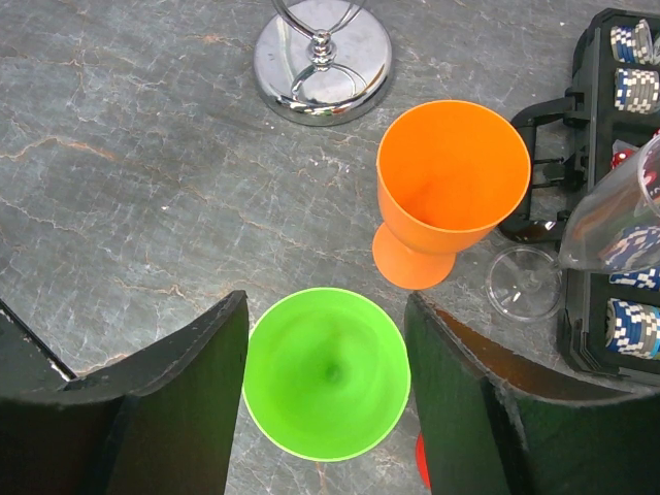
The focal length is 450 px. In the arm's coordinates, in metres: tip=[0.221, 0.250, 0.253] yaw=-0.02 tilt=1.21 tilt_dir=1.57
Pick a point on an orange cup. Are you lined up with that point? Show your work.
Orange cup: at (453, 162)
Where the gripper would land if lowered straight down: (339, 350)
Gap right in the image ≈ 0.080 m
Gap up in the image ≈ 0.123 m
Image right, in the arm's axes = (cos(yaw), sin(yaw)) = (cos(-0.02), sin(-0.02)) = (1.000, -0.020)
Image up, in the arm's axes = (-sin(yaw), cos(yaw)) = (0.020, 1.000)
Move = gap right · image right + gap up · image up = 0.080 · (1.000, -0.020) + 0.123 · (0.020, 1.000) = (0.082, 0.121) m
New position = tip + move = (0.221, 0.250) + (0.082, 0.121) = (0.303, 0.371) m
Length of the move = √(0.082² + 0.121²) = 0.146 m
Lined up (within 0.02 m)? 0.146 ≥ 0.02, so no
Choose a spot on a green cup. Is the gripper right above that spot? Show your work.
Green cup: at (325, 391)
Where the gripper would land if lowered straight down: (339, 350)
Gap right in the image ≈ -0.010 m
Gap up in the image ≈ -0.027 m
Image right, in the arm's axes = (cos(yaw), sin(yaw)) = (cos(-0.02), sin(-0.02)) = (1.000, -0.020)
Image up, in the arm's axes = (-sin(yaw), cos(yaw)) = (0.020, 1.000)
Move = gap right · image right + gap up · image up = -0.010 · (1.000, -0.020) + (-0.027) · (0.020, 1.000) = (-0.011, -0.027) m
New position = tip + move = (0.221, 0.250) + (-0.011, -0.027) = (0.210, 0.223) m
Length of the move = √((-0.011)² + (-0.027)²) = 0.029 m
Lined up (within 0.02 m)? 0.029 ≥ 0.02, so no
